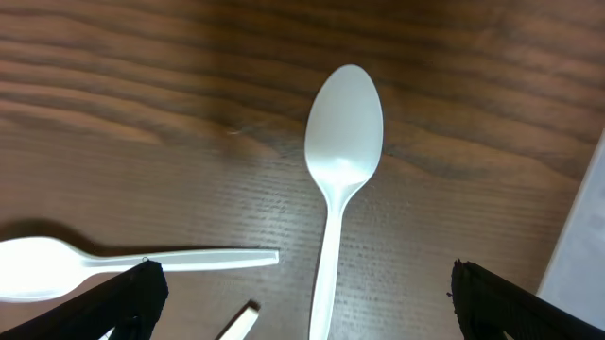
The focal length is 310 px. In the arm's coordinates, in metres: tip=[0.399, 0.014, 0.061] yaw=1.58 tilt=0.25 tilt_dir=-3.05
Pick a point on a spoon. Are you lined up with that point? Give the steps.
Spoon: pixel (343, 138)
Spot straight below the gripper: (306, 207)
Error right in the image ~ 0.018 m
Error up in the image ~ 0.037 m
Image right, in the arm's axes = (cos(yaw), sin(yaw)) = (cos(1.58), sin(1.58)) = (-0.009, 1.000)
Image up, in the arm's axes = (-sin(yaw), cos(yaw)) = (-1.000, -0.009)
Move = error right * image right + error up * image up = 0.018 * (-0.009, 1.000) + 0.037 * (-1.000, -0.009) = (-0.037, 0.018) m
Goal = tip + move = (0.399, 0.014) + (-0.037, 0.018) = (0.362, 0.032) m
Length of the move = sqrt((-0.037)**2 + 0.018**2) = 0.041 m
Lined up (within 0.02 m)? 0.041 >= 0.02, so no
